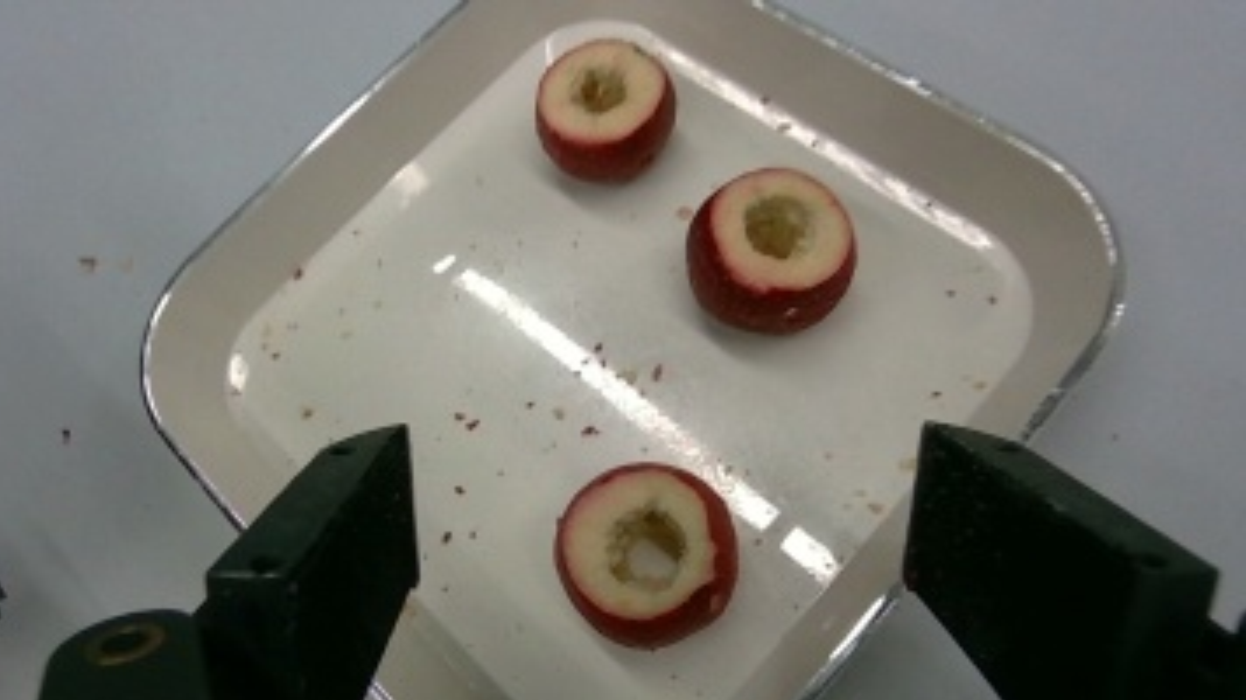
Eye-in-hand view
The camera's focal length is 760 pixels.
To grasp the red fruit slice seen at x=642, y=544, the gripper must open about 2.9 cm.
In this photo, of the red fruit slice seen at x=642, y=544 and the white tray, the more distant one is the white tray.
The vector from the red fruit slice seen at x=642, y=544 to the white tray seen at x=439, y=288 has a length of 7.5 cm.
